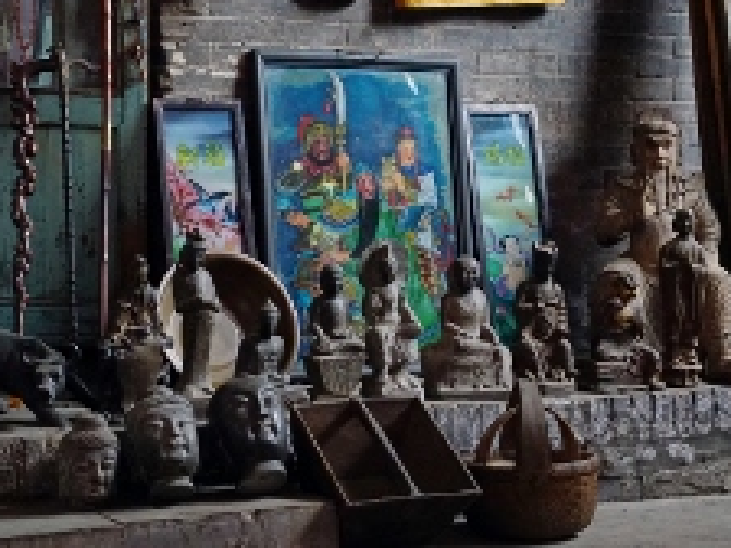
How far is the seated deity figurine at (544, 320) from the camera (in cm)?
520.0
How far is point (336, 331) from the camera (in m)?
4.945
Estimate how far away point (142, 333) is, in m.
4.777
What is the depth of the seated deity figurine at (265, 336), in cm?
487.0
